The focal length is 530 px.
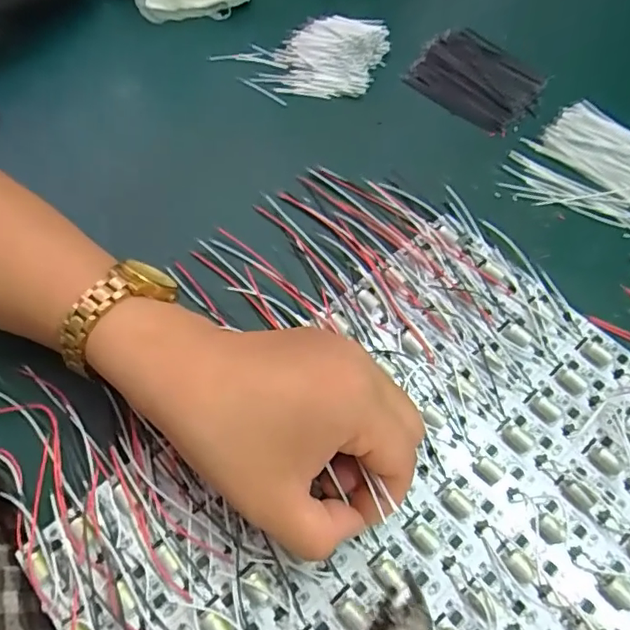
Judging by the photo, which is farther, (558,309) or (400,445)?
(558,309)

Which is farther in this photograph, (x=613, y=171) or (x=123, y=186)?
(x=123, y=186)

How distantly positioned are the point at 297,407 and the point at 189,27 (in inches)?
14.09

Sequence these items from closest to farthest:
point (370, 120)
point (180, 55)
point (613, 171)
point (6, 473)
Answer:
point (6, 473), point (613, 171), point (370, 120), point (180, 55)

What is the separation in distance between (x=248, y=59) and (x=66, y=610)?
37.1cm

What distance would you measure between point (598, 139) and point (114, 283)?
0.302 m

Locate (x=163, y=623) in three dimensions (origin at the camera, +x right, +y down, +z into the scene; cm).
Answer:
(-6.3, 12.9, 22.2)

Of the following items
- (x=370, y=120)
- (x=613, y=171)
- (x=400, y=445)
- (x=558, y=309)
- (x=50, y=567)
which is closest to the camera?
(x=400, y=445)

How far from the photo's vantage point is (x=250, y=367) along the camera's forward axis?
0.200 meters

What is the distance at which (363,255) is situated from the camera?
1.029ft

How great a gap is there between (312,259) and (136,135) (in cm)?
19.8

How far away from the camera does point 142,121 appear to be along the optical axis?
40.9 cm

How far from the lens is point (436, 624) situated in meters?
0.221

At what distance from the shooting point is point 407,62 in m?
0.393

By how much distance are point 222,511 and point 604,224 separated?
0.275 meters

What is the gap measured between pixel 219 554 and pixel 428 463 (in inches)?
4.09

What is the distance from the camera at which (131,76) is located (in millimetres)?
412

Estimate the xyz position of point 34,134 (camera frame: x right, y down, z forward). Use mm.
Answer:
(-207, -133, 391)

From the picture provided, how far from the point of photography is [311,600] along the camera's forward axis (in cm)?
22.5

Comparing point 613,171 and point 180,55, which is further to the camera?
point 180,55

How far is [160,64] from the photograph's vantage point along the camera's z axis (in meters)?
0.412

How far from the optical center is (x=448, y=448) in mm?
255

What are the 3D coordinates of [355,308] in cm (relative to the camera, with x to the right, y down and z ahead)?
(2.3, -0.4, 30.0)
